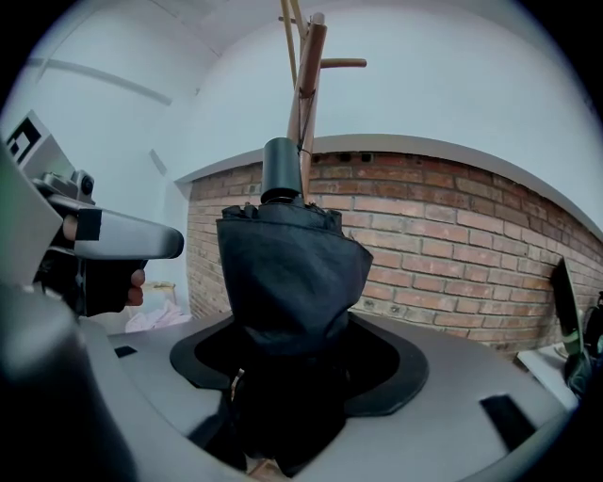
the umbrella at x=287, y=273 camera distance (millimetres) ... 68
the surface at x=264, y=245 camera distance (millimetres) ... 67
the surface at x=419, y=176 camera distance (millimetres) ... 371
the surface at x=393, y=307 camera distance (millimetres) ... 415
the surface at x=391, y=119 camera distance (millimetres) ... 274
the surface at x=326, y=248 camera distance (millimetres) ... 70
